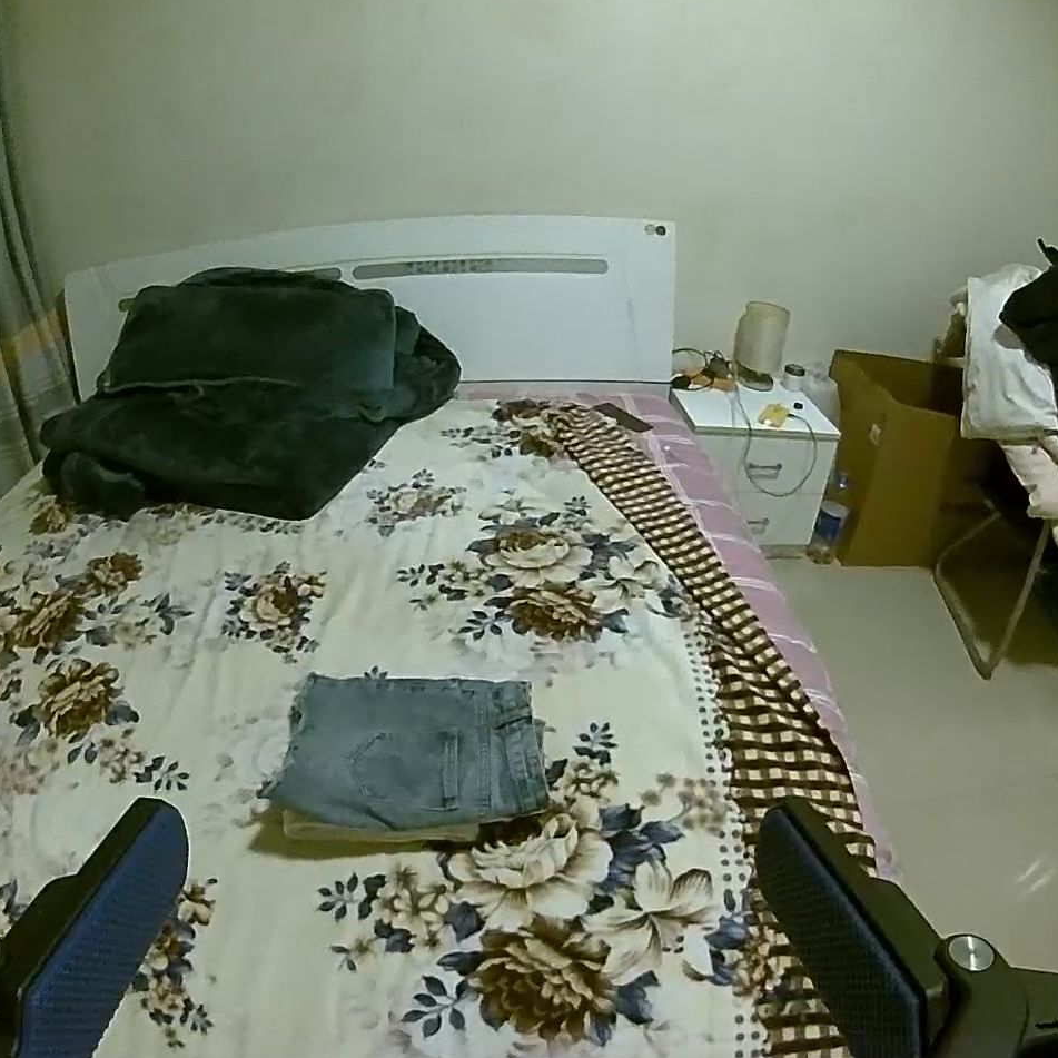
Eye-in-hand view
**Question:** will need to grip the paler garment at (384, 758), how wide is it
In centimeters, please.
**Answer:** Approximately 34.5 centimeters.

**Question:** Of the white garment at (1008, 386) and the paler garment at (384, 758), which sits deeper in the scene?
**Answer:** The white garment is the more distant one.

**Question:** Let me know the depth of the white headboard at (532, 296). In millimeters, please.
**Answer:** 1951 millimeters.

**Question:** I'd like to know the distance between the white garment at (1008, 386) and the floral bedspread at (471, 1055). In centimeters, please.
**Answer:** roughly 202.5 centimeters

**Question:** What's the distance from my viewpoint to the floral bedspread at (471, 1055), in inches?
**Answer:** Roughly 26.4 inches.

